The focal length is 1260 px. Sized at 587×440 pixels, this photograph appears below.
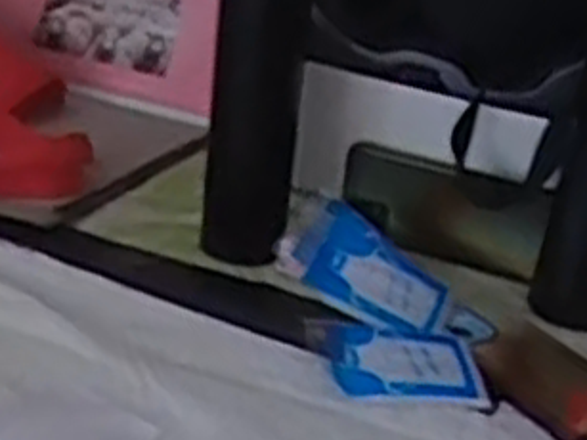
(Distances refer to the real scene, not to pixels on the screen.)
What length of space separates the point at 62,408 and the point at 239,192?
0.233 m

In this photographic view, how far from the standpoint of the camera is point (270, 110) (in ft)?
2.803

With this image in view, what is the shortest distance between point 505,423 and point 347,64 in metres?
0.284

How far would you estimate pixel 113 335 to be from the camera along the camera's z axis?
0.758m

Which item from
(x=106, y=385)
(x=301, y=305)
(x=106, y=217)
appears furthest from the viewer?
(x=106, y=217)

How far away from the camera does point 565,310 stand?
0.918 m

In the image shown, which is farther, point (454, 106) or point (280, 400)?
point (454, 106)

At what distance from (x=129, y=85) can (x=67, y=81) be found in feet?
0.177

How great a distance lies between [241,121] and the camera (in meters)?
0.853

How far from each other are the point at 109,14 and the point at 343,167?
12.75 inches

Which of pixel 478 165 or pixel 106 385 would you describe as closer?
pixel 106 385

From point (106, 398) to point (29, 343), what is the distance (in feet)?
0.230

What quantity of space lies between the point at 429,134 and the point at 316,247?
12.0 cm

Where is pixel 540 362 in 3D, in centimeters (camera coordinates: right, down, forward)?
(15.3, 8.9, 79.3)

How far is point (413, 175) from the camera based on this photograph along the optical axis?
2.917 ft

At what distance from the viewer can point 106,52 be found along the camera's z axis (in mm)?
1131

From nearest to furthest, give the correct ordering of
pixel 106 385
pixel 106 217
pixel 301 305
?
pixel 106 385 → pixel 301 305 → pixel 106 217

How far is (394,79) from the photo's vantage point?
0.884m

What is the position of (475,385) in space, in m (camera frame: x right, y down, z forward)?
(0.106, 0.097, 0.742)

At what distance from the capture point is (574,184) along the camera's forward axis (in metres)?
0.871

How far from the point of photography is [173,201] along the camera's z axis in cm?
90.9

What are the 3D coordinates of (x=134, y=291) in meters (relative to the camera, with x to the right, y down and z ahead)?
(-0.103, 0.046, 0.813)

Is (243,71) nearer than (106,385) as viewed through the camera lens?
No
